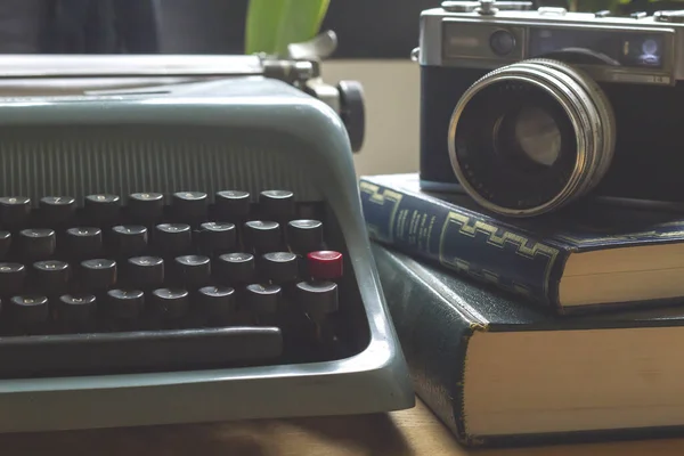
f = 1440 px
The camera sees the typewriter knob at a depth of 0.664 m.
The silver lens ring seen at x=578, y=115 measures 0.058 m across.
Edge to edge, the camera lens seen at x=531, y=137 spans 0.061 m.
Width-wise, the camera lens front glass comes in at 0.053 m.
